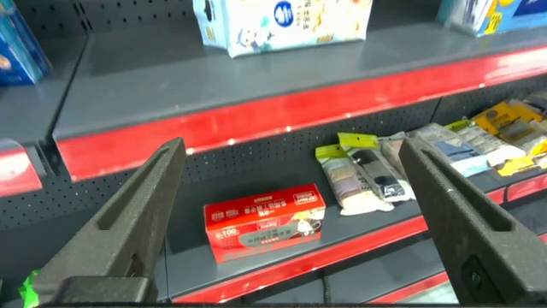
Prompt: The red box — real length in centimetres? Leave out the unit.
Response: 23.2

